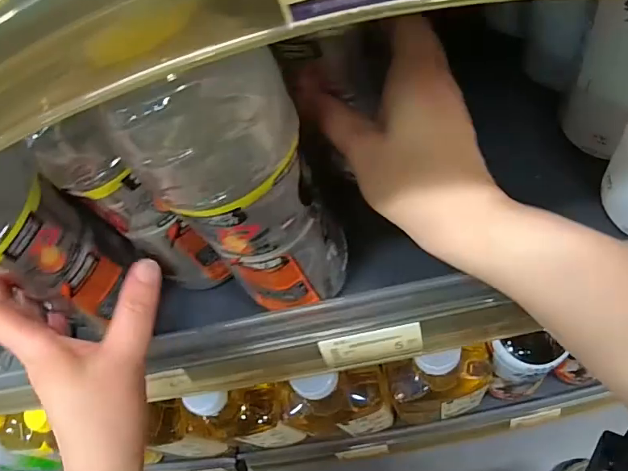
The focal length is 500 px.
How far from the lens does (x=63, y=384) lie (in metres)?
0.217

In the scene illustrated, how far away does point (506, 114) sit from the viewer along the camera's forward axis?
0.367 meters

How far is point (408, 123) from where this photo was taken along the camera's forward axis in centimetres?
22.5

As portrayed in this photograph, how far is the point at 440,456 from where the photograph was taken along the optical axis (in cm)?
69.5

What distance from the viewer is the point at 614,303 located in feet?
0.551

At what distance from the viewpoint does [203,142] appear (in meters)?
0.170

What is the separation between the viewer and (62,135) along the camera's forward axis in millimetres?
207

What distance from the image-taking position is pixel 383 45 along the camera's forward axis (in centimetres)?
24.2
